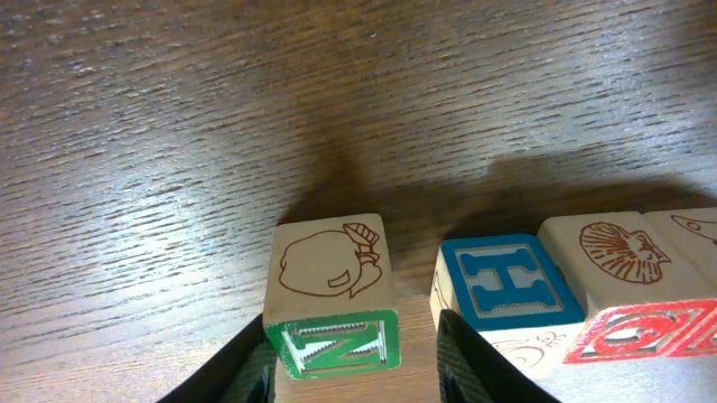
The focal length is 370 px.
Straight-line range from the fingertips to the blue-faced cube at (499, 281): 0.040 metres.
